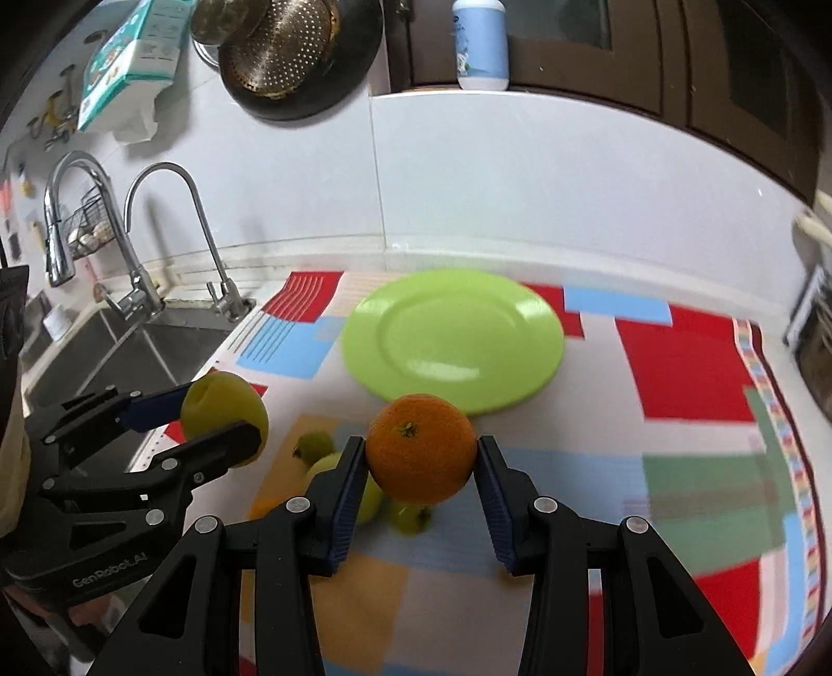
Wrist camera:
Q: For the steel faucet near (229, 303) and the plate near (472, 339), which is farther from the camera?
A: That would be the steel faucet.
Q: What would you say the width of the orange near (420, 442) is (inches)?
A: Approximately 1.5 inches.
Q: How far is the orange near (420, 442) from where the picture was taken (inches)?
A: The orange near (420, 442) sits about 3.9 inches away.
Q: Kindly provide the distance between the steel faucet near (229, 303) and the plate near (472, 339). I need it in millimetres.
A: I get 343 millimetres.
